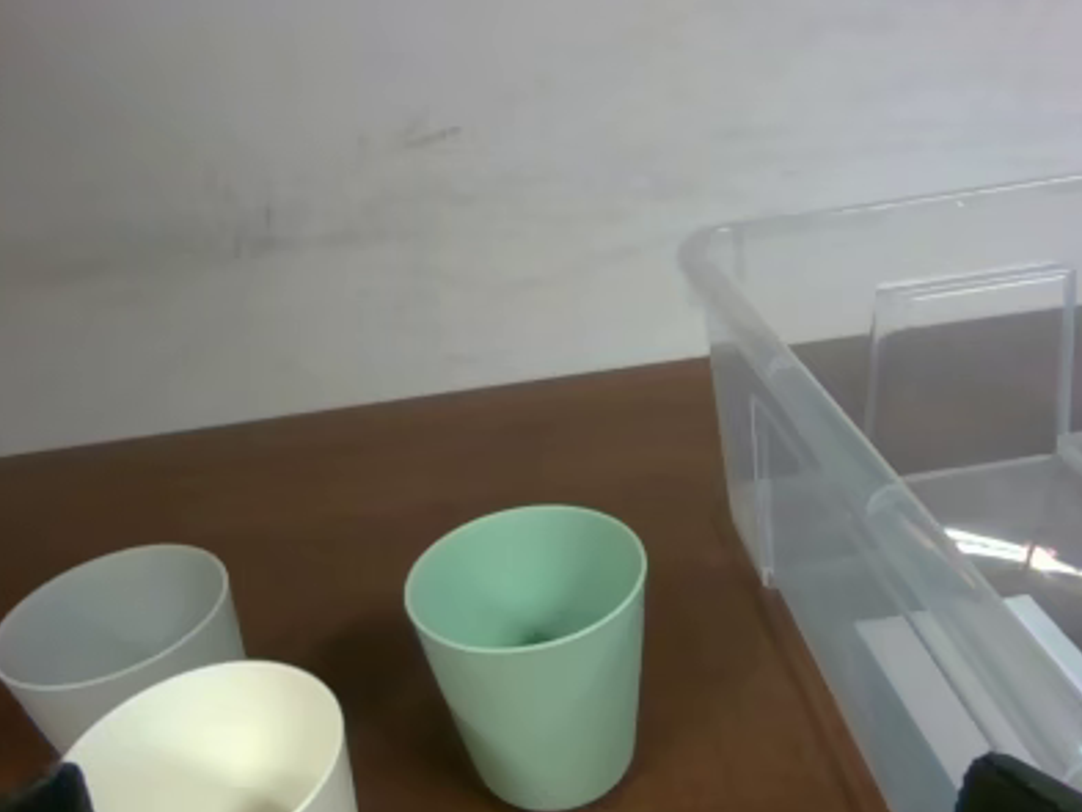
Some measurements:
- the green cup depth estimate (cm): 32.6
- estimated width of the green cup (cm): 6.5
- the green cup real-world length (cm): 10.1
